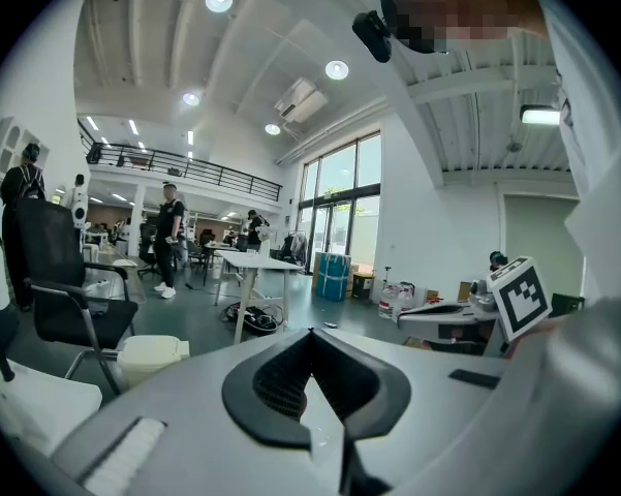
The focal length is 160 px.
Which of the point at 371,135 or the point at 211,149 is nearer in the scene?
the point at 371,135

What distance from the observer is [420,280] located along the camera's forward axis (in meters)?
2.463

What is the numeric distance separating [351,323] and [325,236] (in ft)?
10.025

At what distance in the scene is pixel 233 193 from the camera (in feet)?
16.421

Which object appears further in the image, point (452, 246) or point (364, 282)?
point (364, 282)

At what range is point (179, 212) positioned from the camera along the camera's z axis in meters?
1.741

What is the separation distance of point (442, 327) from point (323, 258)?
2.901 meters

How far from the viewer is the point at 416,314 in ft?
0.627

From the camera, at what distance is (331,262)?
2881 mm

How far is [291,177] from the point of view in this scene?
5.872 m

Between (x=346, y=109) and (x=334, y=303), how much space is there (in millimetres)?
5115

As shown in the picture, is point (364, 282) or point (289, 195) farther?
point (289, 195)

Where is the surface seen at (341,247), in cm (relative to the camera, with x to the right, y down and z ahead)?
(84.8, -1.6, 422.2)

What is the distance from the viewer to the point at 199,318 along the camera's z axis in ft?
4.450

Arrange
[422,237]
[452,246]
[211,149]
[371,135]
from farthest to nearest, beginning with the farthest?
[211,149] > [371,135] > [422,237] > [452,246]

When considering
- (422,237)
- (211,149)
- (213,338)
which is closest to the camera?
(213,338)

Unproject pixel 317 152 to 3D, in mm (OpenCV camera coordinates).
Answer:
(254, -3223, 4807)

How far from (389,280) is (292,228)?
3.773 metres

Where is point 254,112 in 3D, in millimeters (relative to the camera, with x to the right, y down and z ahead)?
(-1879, -4697, 4222)

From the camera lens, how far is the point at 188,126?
365.8 centimetres

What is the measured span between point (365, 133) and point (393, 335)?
185.19 inches

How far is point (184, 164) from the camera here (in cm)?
423.0

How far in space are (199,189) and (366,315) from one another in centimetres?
576.0
